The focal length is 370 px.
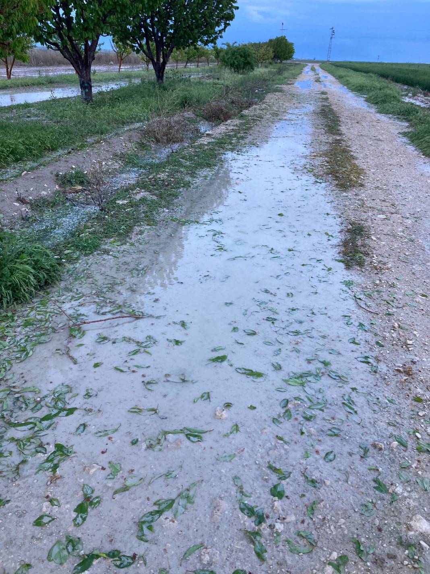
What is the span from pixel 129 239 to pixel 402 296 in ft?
13.2

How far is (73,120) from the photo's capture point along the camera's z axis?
11797 mm

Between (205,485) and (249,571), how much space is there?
0.58 metres

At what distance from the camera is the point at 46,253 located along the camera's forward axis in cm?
504

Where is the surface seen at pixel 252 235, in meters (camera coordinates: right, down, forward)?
(0.62, -0.87, 6.12)

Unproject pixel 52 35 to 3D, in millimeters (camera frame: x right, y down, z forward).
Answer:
(-5962, -9228, 13445)

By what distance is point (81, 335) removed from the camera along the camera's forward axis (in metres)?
3.92

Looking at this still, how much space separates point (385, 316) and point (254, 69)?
36036mm

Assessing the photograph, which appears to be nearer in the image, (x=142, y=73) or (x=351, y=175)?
(x=351, y=175)

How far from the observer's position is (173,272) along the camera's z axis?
200 inches

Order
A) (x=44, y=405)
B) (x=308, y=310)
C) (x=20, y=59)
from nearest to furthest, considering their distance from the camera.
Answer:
(x=44, y=405), (x=308, y=310), (x=20, y=59)

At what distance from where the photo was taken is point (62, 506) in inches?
96.1

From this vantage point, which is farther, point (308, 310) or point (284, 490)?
point (308, 310)

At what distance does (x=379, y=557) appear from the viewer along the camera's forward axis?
223cm

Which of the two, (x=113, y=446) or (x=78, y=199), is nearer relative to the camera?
(x=113, y=446)

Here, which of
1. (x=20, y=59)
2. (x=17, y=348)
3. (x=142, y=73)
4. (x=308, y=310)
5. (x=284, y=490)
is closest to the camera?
(x=284, y=490)

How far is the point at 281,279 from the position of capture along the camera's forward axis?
4.97 m

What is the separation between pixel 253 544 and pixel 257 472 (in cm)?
48

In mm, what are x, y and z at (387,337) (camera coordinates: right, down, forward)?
(1858, 549, 3945)

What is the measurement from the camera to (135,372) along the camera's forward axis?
3512mm

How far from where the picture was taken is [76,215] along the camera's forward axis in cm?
663

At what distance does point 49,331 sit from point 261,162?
7876 mm

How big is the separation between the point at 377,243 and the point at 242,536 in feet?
15.9
